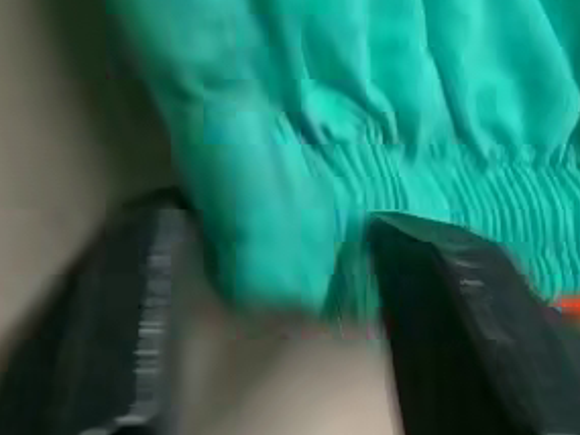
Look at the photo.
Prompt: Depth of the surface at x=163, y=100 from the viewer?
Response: ~9.4 cm

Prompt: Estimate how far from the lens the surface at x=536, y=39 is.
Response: ~13.0 cm

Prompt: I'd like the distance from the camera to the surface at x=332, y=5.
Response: ~10.4 cm

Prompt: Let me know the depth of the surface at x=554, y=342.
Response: ~7.2 cm

